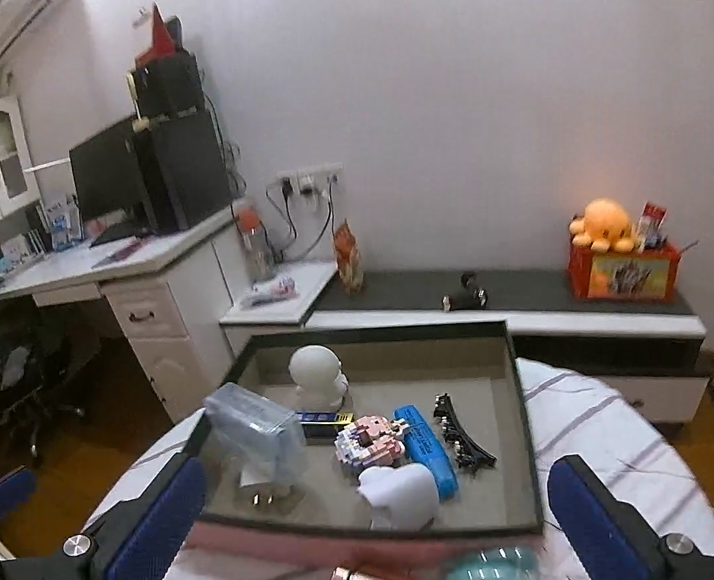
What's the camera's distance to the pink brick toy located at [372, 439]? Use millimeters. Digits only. 317
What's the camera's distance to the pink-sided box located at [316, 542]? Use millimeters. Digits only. 225
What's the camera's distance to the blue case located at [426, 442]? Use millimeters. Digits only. 317
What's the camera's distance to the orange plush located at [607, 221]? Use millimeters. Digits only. 957
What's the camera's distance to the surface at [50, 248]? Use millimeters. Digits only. 1891
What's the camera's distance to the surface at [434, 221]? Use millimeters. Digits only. 1322
